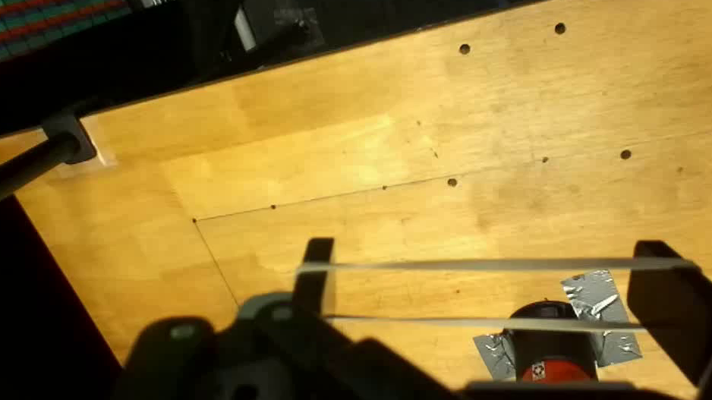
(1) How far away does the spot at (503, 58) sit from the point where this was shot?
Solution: Depth: 18.9 in.
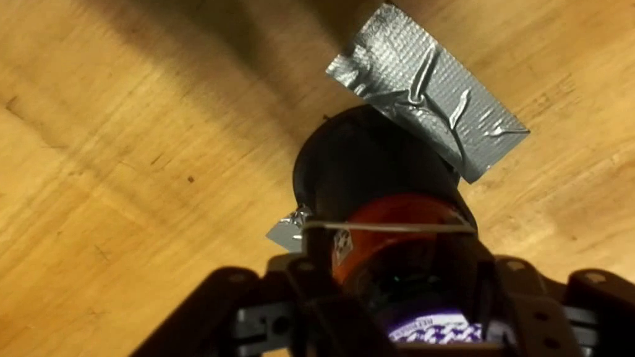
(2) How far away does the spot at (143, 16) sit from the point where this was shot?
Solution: Depth: 8.8 in.
